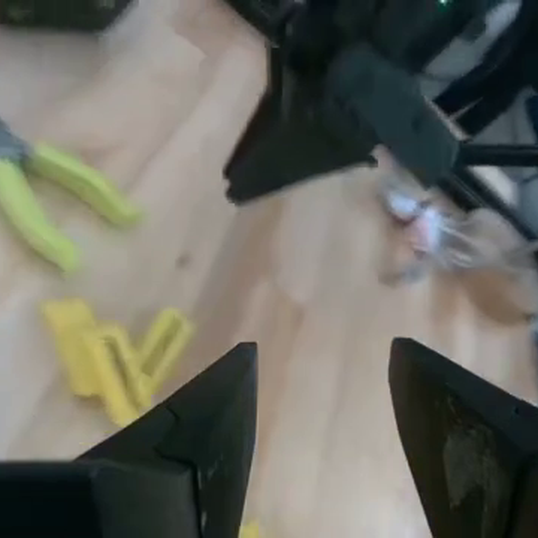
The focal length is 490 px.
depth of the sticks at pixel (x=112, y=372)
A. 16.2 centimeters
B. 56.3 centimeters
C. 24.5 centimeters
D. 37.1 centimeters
C.
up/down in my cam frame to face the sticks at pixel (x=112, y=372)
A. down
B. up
A.
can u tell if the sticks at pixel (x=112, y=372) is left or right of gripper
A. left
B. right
A.
